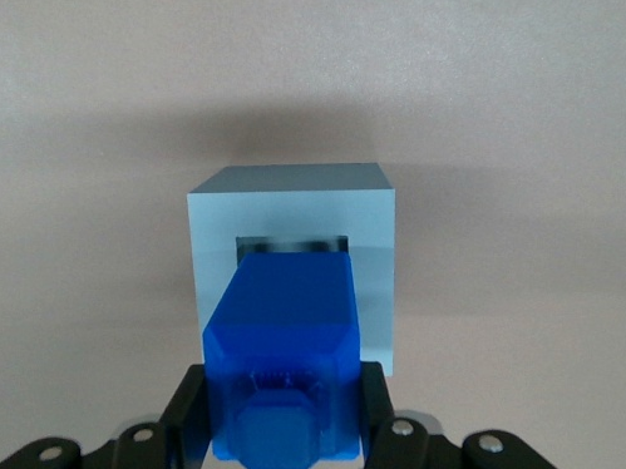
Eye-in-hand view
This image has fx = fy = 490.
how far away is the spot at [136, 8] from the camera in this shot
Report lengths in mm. 261 mm
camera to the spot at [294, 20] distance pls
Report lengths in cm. 26.0 cm
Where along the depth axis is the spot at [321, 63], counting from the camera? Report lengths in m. 0.266 m
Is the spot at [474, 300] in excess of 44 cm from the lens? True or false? false
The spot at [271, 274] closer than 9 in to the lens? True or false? true
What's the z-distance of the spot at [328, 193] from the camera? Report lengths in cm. 20.8 cm
